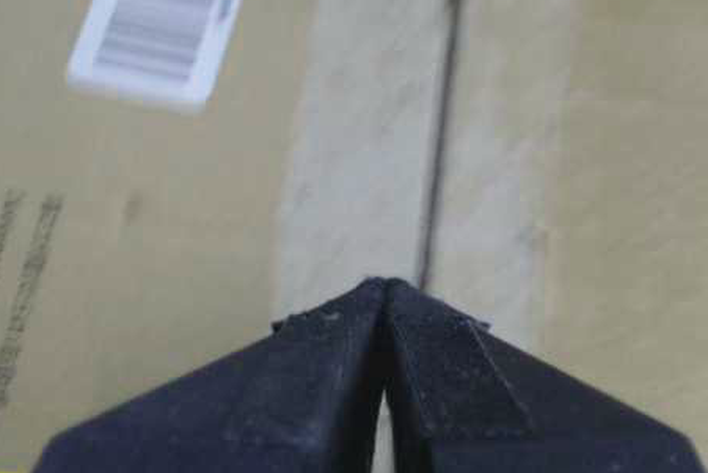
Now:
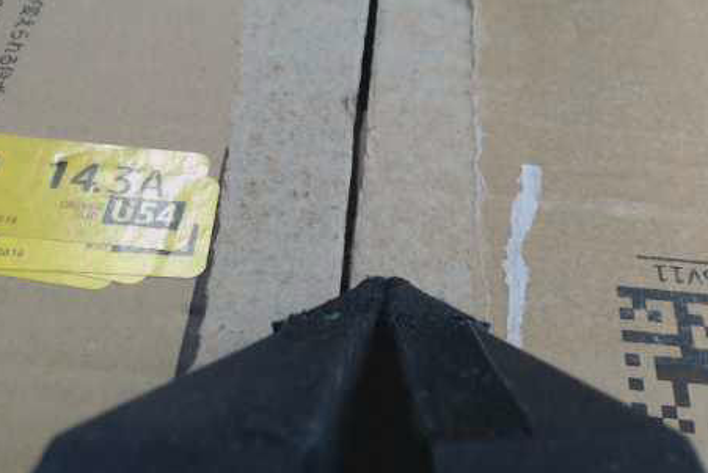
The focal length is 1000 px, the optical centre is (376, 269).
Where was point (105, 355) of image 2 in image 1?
out of view
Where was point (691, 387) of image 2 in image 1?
out of view
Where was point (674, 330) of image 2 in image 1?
out of view
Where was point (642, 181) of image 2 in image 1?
out of view
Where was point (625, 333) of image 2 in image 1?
out of view
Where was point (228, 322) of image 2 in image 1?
out of view
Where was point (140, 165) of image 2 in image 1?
out of view
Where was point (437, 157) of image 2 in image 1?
out of view
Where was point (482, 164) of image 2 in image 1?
out of view
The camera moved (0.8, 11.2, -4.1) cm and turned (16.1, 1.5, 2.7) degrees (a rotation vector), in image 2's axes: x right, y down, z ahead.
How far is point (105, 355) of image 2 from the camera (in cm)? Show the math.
Same point in image 1: out of view, so can't triangulate
Depth ≈ 17.0 cm
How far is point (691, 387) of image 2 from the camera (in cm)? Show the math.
Same point in image 1: out of view, so can't triangulate
Depth ≈ 17.6 cm
